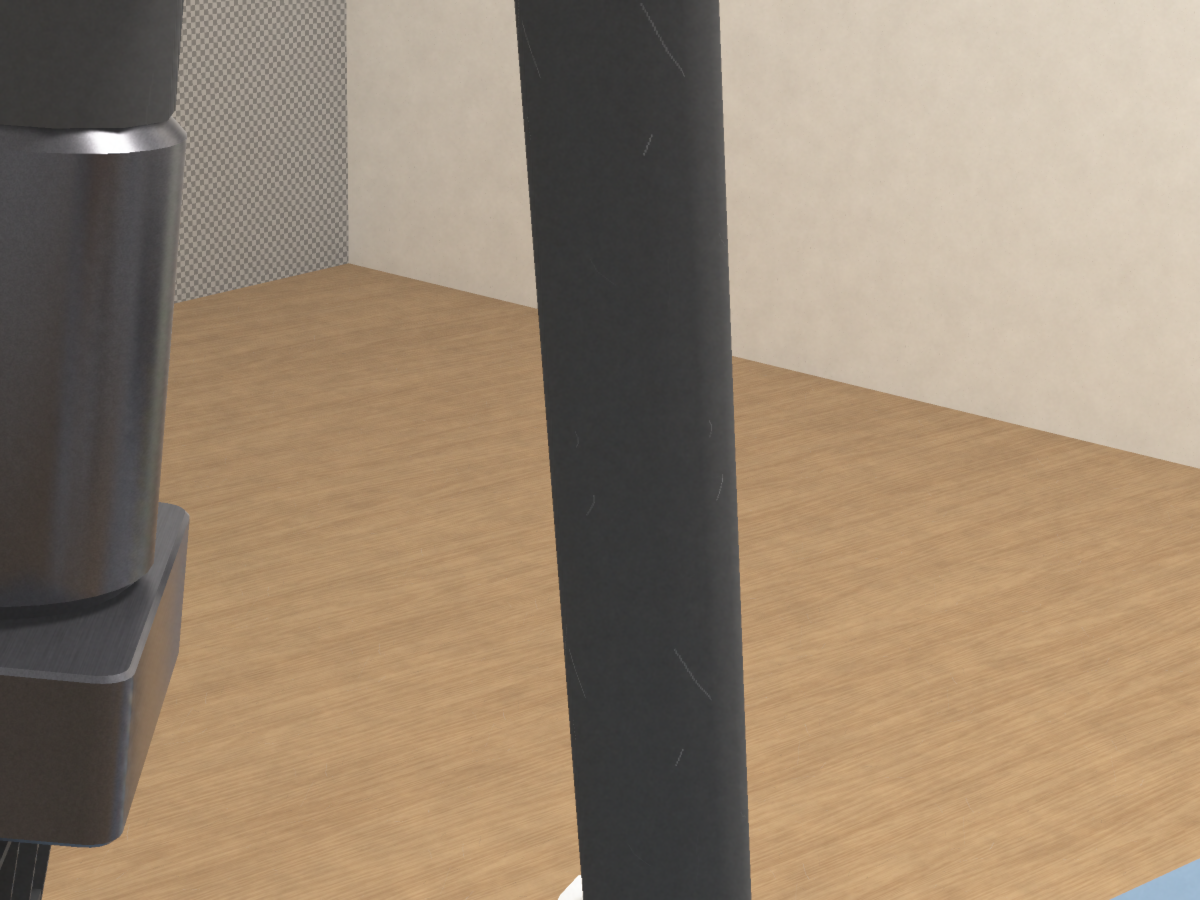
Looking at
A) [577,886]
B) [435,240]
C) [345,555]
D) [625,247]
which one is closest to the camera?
[625,247]

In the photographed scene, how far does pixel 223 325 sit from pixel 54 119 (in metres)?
4.524

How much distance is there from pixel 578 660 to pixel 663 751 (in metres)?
0.034

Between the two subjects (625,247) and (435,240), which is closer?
(625,247)

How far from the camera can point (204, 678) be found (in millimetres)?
3191

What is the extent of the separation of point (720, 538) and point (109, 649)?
33.0cm

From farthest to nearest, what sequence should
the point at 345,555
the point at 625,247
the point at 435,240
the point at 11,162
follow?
the point at 435,240
the point at 345,555
the point at 625,247
the point at 11,162

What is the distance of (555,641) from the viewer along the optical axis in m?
3.334

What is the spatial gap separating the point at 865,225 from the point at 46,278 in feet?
13.560

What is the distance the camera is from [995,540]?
12.292ft

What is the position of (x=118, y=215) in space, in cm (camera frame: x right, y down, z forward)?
(-6.6, -3.2, 34.4)

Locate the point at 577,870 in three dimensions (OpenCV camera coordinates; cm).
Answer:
(-2.4, 45.3, 271.7)

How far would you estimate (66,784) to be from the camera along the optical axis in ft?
1.118

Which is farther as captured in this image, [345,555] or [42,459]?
[345,555]

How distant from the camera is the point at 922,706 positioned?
10.353ft

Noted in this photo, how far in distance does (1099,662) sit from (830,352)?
1.330 meters

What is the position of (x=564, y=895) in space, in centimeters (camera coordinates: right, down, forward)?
(-1.1, 13.3, 75.3)

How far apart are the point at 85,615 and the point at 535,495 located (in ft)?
11.610

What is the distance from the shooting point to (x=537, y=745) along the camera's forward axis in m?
3.020

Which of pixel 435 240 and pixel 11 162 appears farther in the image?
pixel 435 240

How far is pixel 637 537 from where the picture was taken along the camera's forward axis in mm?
651

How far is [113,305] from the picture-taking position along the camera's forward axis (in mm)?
347

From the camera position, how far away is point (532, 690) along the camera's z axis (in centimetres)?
317.7
